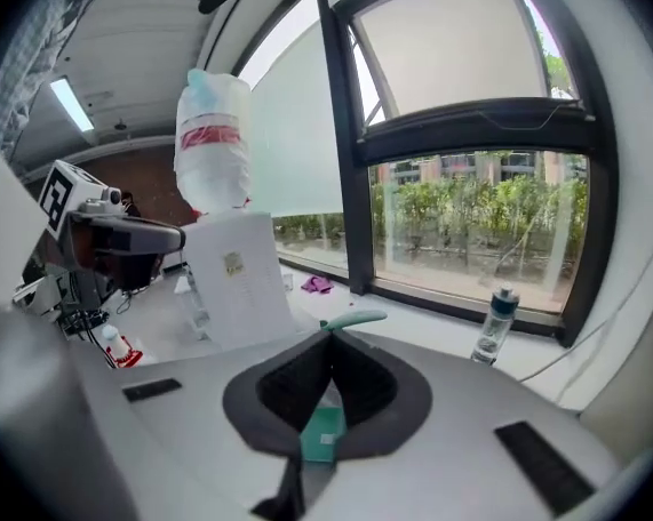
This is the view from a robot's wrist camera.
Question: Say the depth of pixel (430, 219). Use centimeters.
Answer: 62.2 cm

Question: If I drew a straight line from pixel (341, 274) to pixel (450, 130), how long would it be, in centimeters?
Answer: 81.8 cm

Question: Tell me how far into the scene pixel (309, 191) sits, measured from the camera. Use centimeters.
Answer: 102.1 cm

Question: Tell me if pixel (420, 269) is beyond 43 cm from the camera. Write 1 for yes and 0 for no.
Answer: 1

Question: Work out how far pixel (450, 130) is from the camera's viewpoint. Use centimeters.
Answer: 37.1 cm

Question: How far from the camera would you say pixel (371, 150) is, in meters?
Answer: 0.583 m

